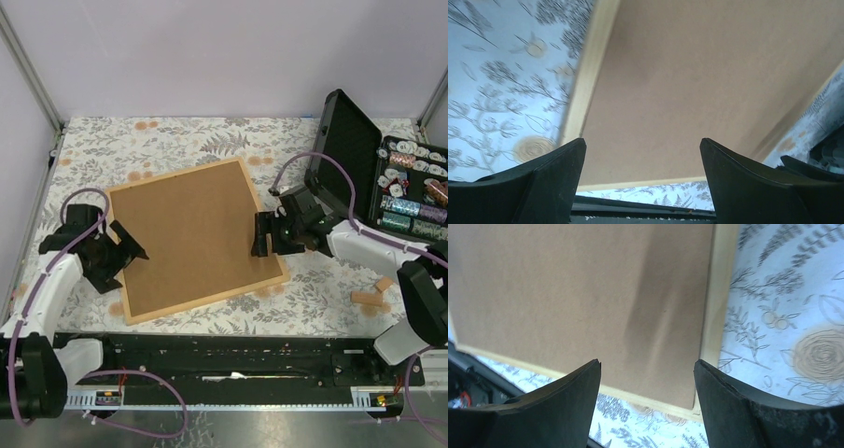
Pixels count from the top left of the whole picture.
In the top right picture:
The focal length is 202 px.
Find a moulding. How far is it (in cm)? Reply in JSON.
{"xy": [588, 70], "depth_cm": 16.8}
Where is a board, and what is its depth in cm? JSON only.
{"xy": [700, 70], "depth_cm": 21.9}
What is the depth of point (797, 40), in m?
0.262
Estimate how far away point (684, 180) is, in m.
0.329
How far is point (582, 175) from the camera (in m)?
0.227
